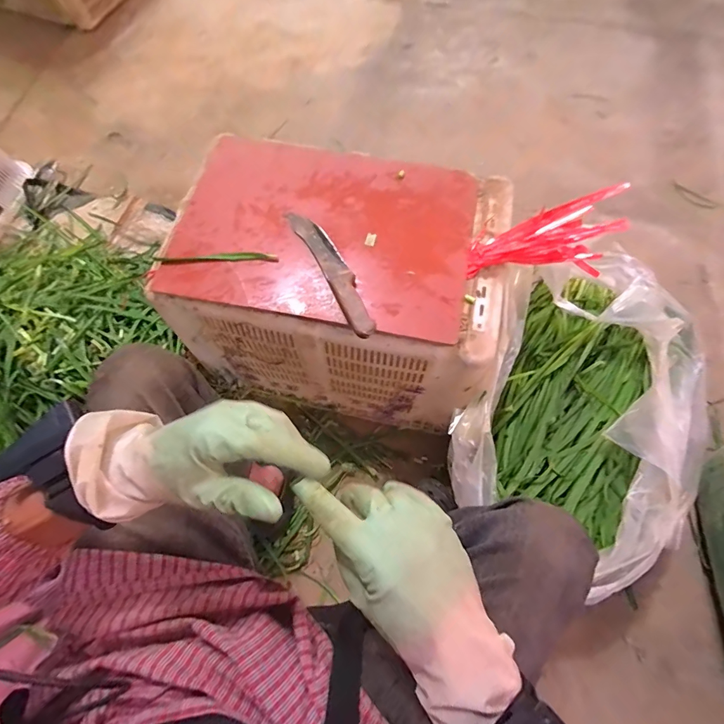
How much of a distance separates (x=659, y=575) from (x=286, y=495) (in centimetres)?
78.3

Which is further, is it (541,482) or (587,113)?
(587,113)

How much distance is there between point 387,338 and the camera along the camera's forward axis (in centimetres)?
62.1

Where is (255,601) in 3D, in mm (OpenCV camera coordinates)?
(-113, 256, 424)

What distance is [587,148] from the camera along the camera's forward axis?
4.217 feet

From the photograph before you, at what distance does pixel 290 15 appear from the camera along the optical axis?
1.454 metres

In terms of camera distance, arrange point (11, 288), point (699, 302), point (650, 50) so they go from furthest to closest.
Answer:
point (650, 50) > point (699, 302) > point (11, 288)

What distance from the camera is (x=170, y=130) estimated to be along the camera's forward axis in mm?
1252

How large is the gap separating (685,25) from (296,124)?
4.779 ft

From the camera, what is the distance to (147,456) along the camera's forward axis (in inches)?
11.59

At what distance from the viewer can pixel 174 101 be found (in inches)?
50.77

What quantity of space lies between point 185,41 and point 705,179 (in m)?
1.809

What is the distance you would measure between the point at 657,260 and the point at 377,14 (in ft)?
4.319

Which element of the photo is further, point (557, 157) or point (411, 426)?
point (557, 157)

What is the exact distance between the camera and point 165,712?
1.175 ft

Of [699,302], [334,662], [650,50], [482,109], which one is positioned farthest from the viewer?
[650,50]

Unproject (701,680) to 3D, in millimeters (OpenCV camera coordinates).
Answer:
(614, 576, 718)

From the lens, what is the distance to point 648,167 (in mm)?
1233

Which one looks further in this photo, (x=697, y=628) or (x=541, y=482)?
(x=697, y=628)

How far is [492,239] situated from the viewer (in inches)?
26.53

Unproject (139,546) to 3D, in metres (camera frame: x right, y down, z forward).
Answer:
(-0.253, 0.210, 0.451)

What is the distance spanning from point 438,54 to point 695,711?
1890 millimetres

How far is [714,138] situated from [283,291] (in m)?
1.520
